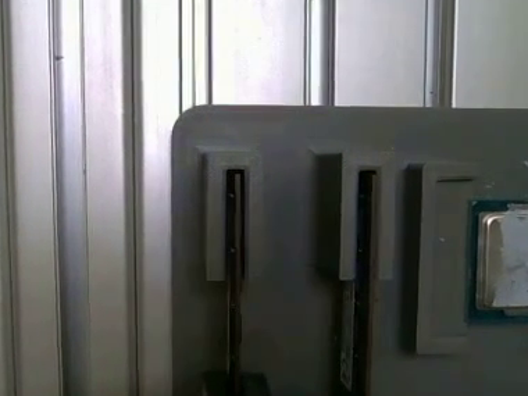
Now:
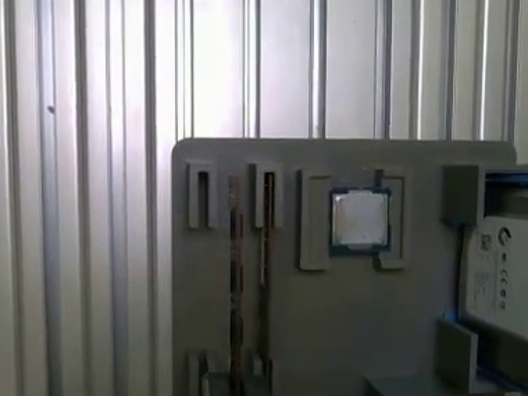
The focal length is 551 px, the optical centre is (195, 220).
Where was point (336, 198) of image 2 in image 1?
[486, 218]
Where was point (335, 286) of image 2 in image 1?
[471, 378]
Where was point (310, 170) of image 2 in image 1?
[438, 166]
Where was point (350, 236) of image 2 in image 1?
[510, 292]
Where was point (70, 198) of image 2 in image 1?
out of view
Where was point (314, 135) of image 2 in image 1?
[433, 101]
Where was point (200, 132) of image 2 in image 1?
[224, 94]
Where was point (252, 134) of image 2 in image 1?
[318, 94]
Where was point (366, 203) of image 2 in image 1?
out of view
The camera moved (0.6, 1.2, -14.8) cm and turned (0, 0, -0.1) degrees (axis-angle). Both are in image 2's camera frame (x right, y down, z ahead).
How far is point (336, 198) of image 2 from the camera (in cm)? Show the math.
In image 1: (486, 218)
Lens distortion: small
With the camera's turn undone = (486, 218) rotated by (0, 0, 0.1) degrees = (486, 219)
Parallax in x = 486 − 336 = 150 px
Pixels from centre = 486 − 195 = 291 px
Depth = (focal length × move right − pixels from centre × move ahead) / parallax = (551 × 0.6 − 291 × (-14.8)) / 150 = (330.6 − (-4306.8)) / 150 = 4637.4 / 150 = 30.9 cm
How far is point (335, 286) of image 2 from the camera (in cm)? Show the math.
In image 1: (471, 378)
Lens distortion: small
With the camera's turn undone = (471, 378) rotated by (0, 0, 0.1) degrees = (471, 378)
Parallax in x = 471 − 335 = 136 px
Pixels from centre = 471 − 195 = 276 px
Depth = (focal length × move right − pixels from centre × move ahead) / parallax = (551 × 0.6 − 276 × (-14.8)) / 136 = (330.6 − (-4084.8)) / 136 = 4415.4 / 136 = 32.5 cm
